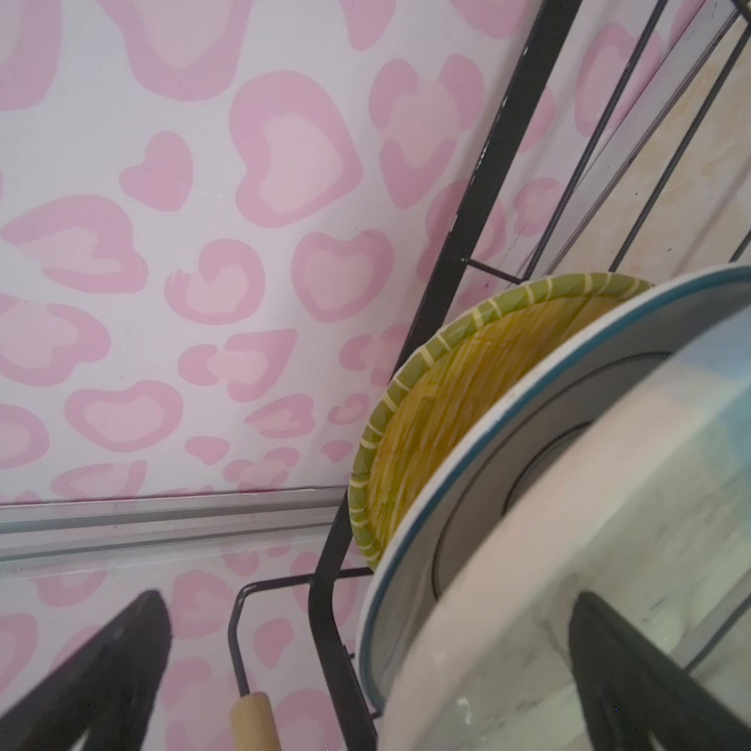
### Which horizontal direction does the dish rack at pixel <486, 183> take toward the wooden handle at pixel <252, 723> in this image, right or left?
left

### To get to the wooden handle at pixel <252, 723>, does the dish rack at pixel <486, 183> need to travel up or down in the frame?
down

### If the gripper travels 0.09m the way it's pointing, do its fingertips pass the point level with the wooden handle at pixel <252, 723>?
yes

